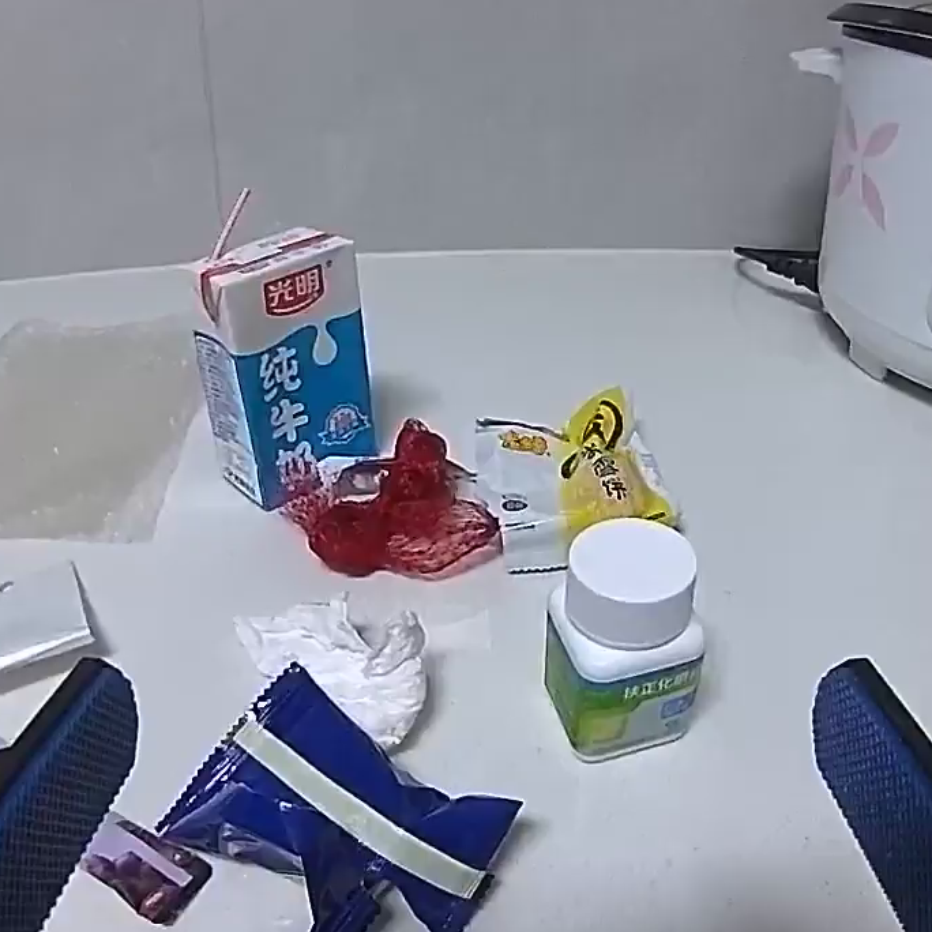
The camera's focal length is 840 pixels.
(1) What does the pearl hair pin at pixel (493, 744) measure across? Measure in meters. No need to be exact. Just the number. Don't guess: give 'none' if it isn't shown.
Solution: none
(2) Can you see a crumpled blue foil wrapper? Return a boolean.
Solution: True
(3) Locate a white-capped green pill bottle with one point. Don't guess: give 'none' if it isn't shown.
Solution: (623, 642)
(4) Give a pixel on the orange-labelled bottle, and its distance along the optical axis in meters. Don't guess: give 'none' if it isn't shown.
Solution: none
